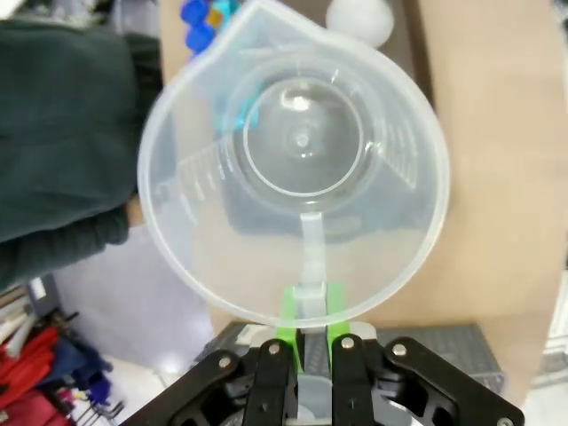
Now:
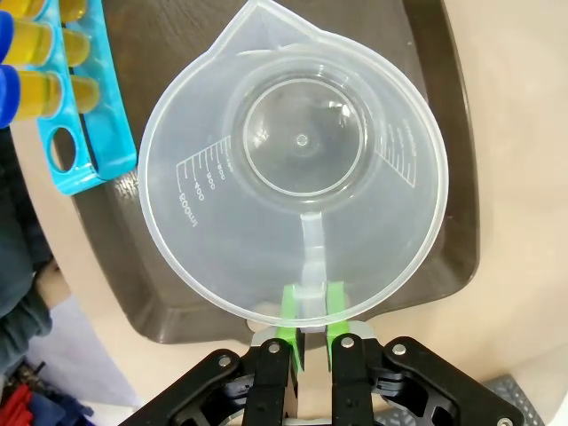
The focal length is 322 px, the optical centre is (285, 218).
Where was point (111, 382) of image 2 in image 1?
[138, 341]
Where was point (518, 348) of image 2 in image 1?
[482, 298]
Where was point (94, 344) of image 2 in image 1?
[133, 302]
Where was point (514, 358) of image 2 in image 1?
[479, 307]
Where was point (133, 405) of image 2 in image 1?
[154, 367]
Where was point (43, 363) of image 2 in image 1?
[76, 313]
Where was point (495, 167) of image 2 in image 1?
[458, 153]
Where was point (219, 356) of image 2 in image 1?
on the gripper
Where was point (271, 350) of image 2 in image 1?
on the gripper
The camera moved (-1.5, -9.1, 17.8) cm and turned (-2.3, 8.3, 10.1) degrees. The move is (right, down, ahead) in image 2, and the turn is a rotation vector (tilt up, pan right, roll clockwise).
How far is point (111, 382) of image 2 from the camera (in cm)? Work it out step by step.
In image 1: (138, 341)
Lens distortion: too large to triangulate
Estimated depth ~ 168.4 cm
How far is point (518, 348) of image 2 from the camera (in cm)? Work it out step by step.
In image 1: (482, 298)
Lens distortion: too large to triangulate
Estimated depth ~ 27.1 cm
